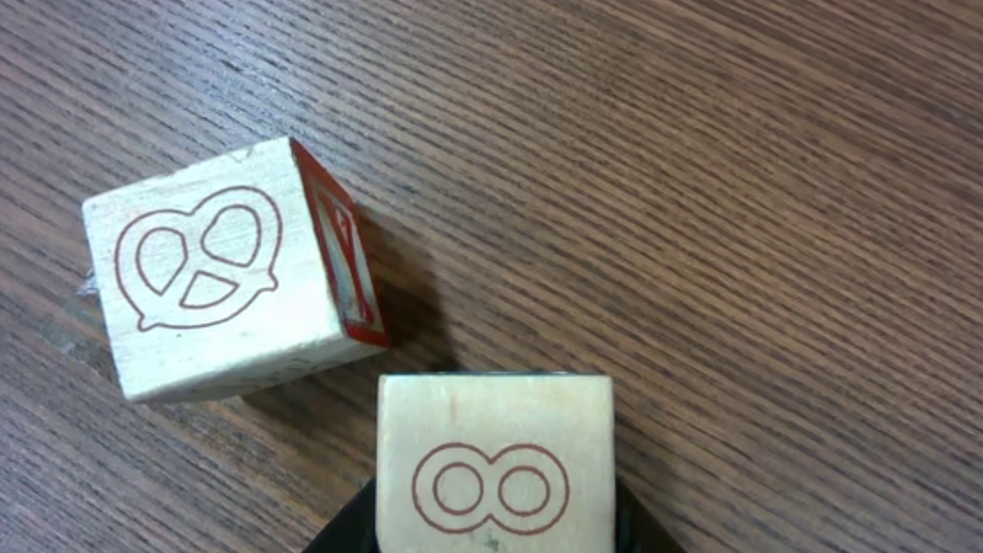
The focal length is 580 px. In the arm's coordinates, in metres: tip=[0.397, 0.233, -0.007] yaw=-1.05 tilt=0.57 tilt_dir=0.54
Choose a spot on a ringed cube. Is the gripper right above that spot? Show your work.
Ringed cube: pixel (493, 480)
Where the gripper would land: (494, 503)
Error right in the picture ~ 0.000 m
Error up in the picture ~ 0.008 m
Picture right, in the arm's axes = (cos(yaw), sin(yaw)) = (cos(-1.05), sin(-1.05)) = (0.498, -0.867)
Picture up, in the arm's axes = (-sin(yaw), cos(yaw)) = (0.867, 0.498)
Move = error right * picture right + error up * picture up = 0.000 * (0.498, -0.867) + 0.008 * (0.867, 0.498) = (0.007, 0.004) m
Goal = tip + move = (0.397, 0.233) + (0.007, 0.004) = (0.404, 0.237) m
Distance to move = sqrt(0.007**2 + 0.004**2) = 0.008 m
Lined up (within 0.02 m)? 0.008 < 0.02, so yes
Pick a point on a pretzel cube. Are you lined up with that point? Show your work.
Pretzel cube: pixel (224, 294)
Where the gripper would land: (494, 503)
Error right in the picture ~ -0.035 m
Error up in the picture ~ 0.031 m
Picture right, in the arm's axes = (cos(yaw), sin(yaw)) = (cos(-1.05), sin(-1.05)) = (0.498, -0.867)
Picture up, in the arm's axes = (-sin(yaw), cos(yaw)) = (0.867, 0.498)
Move = error right * picture right + error up * picture up = -0.035 * (0.498, -0.867) + 0.031 * (0.867, 0.498) = (0.009, 0.046) m
Goal = tip + move = (0.397, 0.233) + (0.009, 0.046) = (0.406, 0.279) m
Distance to move = sqrt(0.009**2 + 0.046**2) = 0.047 m
Lined up (within 0.02 m)? 0.047 >= 0.02, so no
